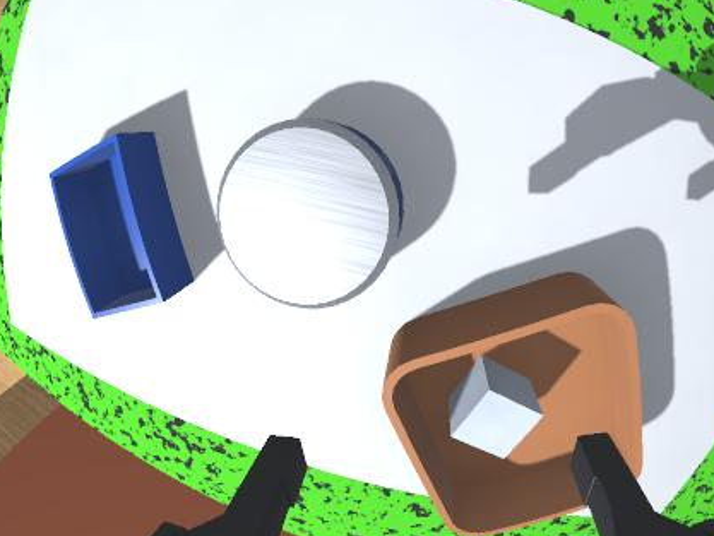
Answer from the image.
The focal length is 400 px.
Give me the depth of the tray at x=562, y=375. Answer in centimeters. 20.5 cm
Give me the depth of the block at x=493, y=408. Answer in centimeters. 18.0 cm
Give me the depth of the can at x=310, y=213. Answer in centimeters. 16.9 cm
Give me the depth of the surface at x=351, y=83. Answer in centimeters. 18.2 cm
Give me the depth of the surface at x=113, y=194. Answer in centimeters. 22.1 cm
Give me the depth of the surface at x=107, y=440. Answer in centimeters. 52.3 cm
